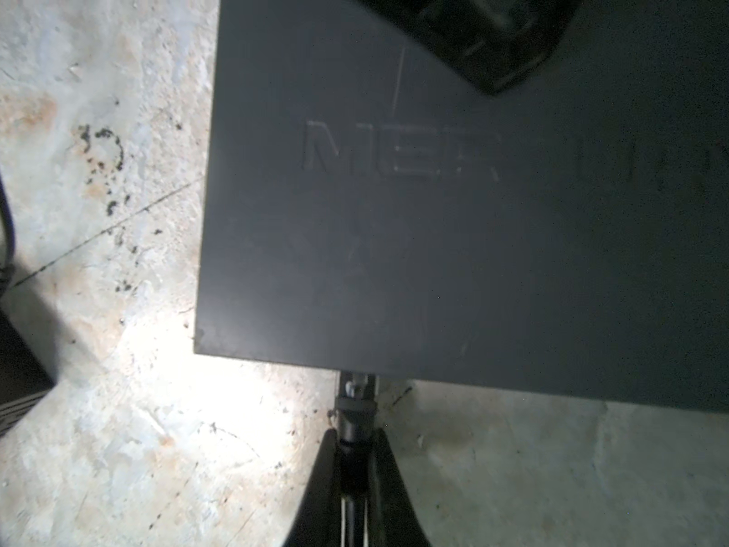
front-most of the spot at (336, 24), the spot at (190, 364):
the spot at (336, 24)
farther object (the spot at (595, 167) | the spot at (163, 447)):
the spot at (163, 447)
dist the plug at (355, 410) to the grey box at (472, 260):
1.9 inches
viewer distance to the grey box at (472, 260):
3.1 inches
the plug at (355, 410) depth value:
3.3 inches
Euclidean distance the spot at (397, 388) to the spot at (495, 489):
1.6 inches
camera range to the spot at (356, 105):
3.1 inches
